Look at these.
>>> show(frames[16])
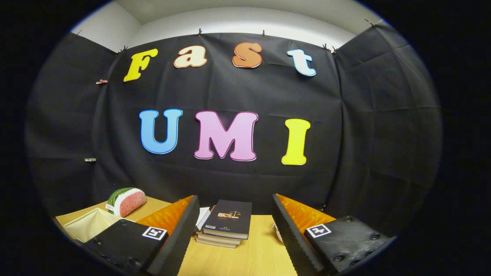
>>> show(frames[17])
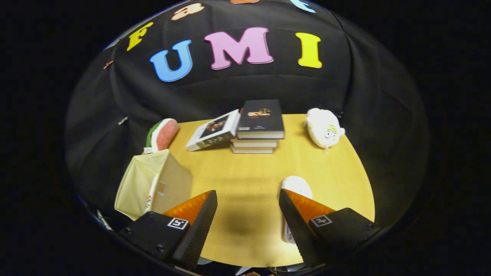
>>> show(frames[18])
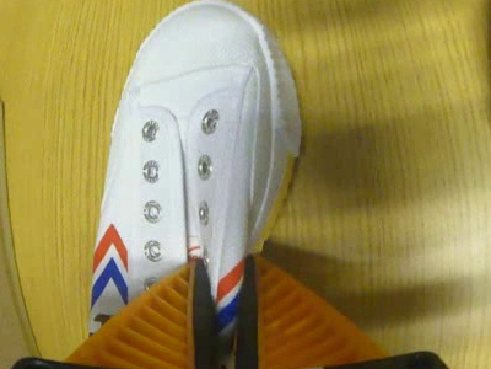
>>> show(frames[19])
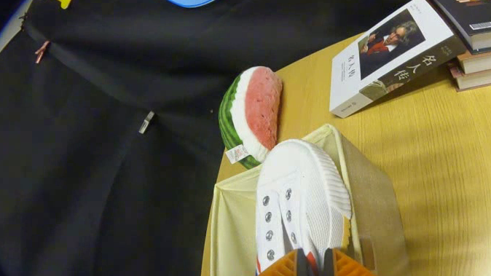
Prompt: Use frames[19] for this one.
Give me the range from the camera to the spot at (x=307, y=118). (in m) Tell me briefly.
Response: About 0.512 m.

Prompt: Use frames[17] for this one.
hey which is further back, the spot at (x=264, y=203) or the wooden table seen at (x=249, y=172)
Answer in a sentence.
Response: That's the wooden table seen at (x=249, y=172).

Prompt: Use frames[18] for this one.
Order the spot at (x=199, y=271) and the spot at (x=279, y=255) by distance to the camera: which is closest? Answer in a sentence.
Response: The spot at (x=199, y=271) is closest.

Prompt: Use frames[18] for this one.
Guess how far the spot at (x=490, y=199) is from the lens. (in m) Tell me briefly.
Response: Looks like 0.150 m.

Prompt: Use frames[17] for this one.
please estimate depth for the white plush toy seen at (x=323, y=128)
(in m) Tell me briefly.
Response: Somewhere near 0.410 m.

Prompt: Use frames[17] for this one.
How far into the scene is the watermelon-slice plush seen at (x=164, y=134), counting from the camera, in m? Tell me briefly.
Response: Roughly 0.559 m.

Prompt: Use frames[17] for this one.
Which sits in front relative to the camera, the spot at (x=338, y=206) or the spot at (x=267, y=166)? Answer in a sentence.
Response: It looks like the spot at (x=338, y=206) is nearer.

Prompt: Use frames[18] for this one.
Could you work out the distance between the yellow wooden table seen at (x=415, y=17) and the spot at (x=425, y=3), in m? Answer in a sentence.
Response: It's about 0.011 m.

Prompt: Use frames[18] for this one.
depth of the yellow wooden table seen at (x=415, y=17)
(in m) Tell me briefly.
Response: Estimated at 0.166 m.

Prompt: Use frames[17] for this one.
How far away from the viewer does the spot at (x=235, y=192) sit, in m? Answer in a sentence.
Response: Its depth is about 0.365 m.

